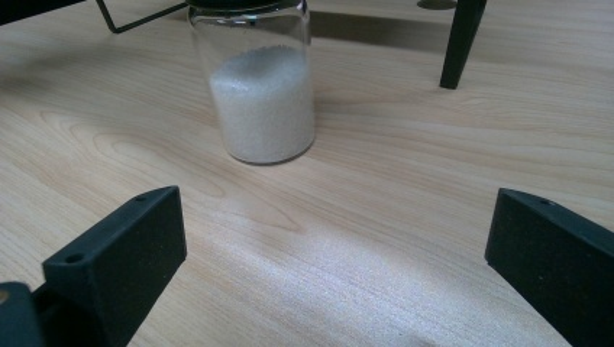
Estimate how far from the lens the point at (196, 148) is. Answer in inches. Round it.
8 inches
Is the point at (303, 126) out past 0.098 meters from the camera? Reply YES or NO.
YES
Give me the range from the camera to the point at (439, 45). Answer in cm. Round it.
29 centimeters
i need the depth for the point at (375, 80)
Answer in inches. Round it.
10 inches
